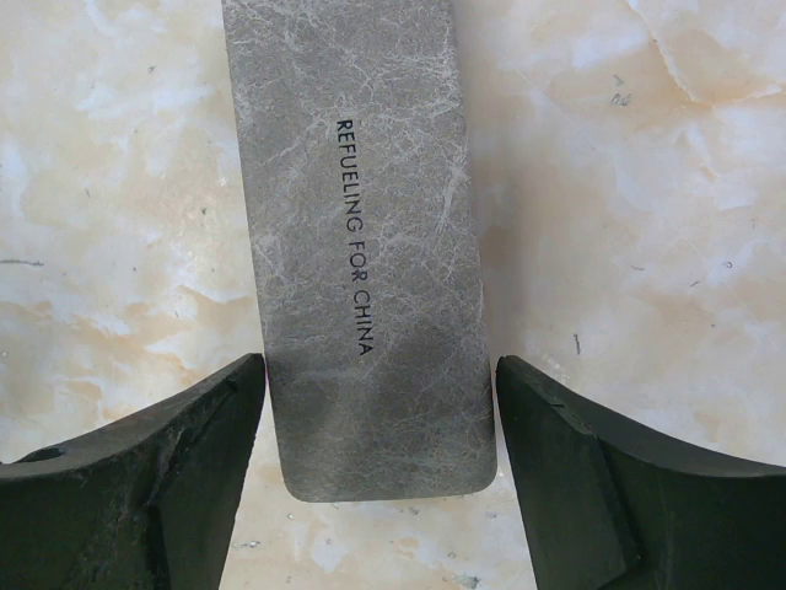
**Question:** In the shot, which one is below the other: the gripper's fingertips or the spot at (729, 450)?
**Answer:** The spot at (729, 450)

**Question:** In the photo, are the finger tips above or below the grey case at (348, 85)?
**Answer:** Below

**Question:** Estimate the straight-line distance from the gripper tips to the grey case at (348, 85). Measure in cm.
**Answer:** Approx. 8.1 cm

